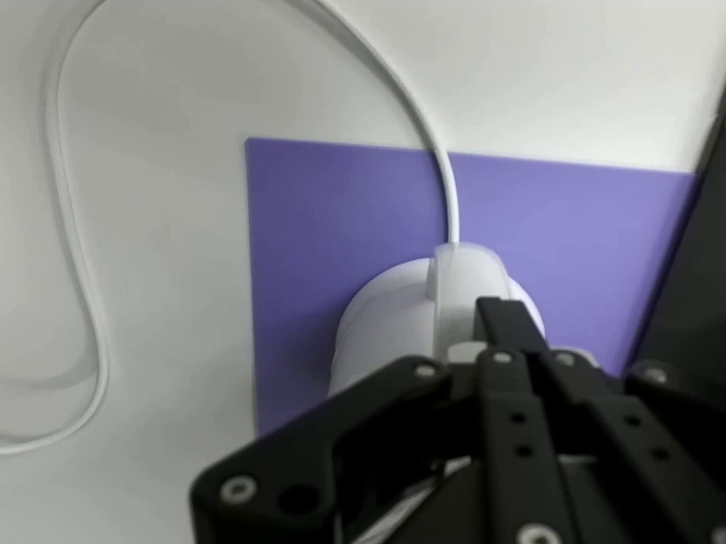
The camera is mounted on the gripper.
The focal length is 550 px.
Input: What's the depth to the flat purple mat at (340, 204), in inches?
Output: 13 in.
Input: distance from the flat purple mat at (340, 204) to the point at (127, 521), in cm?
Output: 33 cm.
